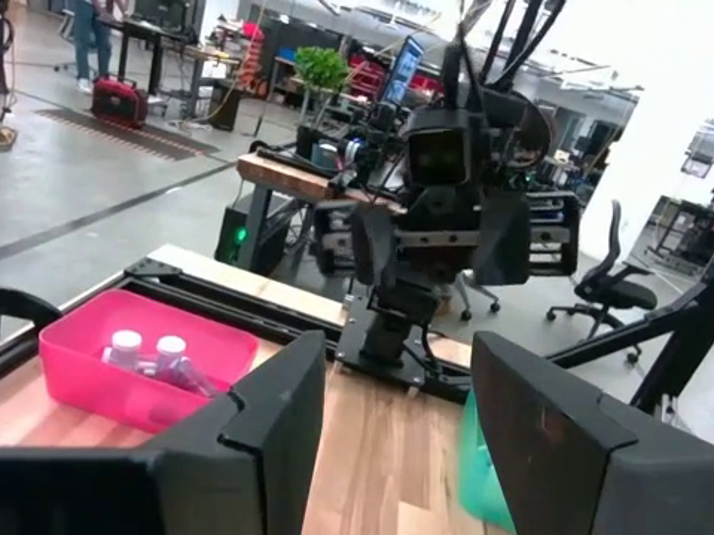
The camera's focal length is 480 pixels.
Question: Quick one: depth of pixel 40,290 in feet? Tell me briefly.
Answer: Pixel 40,290 sits about 7.0 feet away.

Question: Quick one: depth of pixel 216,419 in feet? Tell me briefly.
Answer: Pixel 216,419 sits about 0.2 feet away.

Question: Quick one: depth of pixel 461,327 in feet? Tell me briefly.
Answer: Pixel 461,327 sits about 9.6 feet away.

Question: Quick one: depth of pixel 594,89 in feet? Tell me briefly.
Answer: Pixel 594,89 sits about 14.6 feet away.

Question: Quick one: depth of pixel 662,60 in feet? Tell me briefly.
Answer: Pixel 662,60 sits about 13.7 feet away.

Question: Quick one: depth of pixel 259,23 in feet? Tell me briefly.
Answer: Pixel 259,23 sits about 15.7 feet away.

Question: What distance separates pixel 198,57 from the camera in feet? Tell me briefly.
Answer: Somewhere near 16.2 feet.

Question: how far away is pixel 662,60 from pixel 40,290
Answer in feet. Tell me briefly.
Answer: It comes to 16.3 feet.

